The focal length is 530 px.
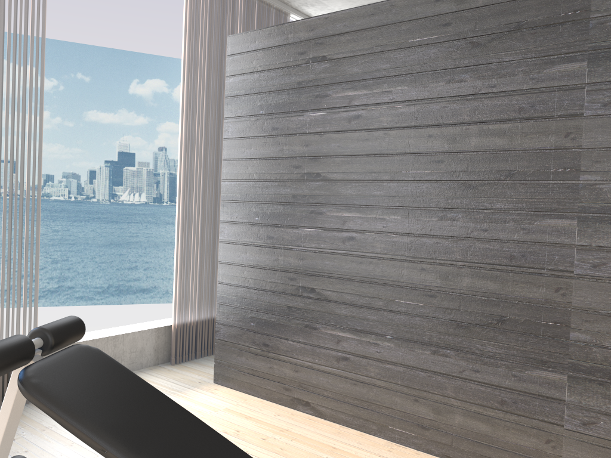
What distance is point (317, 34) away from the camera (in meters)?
2.82

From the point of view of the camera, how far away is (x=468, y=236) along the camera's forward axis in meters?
2.34

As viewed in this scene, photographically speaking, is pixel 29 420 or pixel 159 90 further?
pixel 159 90

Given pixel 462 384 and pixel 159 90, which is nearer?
pixel 462 384

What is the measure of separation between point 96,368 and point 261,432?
1349mm

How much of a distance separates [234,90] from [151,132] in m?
29.6

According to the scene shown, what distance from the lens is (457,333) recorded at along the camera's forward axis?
7.76ft

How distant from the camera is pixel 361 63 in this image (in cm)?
266

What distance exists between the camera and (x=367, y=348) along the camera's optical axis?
264 cm

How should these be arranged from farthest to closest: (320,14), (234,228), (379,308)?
1. (320,14)
2. (234,228)
3. (379,308)

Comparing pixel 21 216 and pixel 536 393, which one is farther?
pixel 21 216

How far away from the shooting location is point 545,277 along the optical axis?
7.05 feet

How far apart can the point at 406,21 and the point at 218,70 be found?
1713 millimetres

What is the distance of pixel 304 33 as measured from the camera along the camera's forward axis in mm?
2872

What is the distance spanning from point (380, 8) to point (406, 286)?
1365 mm

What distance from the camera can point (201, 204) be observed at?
3770 millimetres

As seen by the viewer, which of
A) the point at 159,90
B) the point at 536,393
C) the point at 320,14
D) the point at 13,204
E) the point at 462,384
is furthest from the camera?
the point at 159,90

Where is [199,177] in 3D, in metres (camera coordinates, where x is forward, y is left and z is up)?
(3.72, 0.74, 0.36)

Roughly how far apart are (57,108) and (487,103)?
3105cm

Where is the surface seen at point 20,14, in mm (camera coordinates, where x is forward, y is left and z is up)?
(2691, 1449, 1094)

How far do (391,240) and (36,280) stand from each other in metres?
1.89

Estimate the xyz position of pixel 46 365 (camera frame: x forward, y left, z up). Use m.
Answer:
(1.34, 0.65, -0.34)

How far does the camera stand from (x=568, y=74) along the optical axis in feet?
6.88
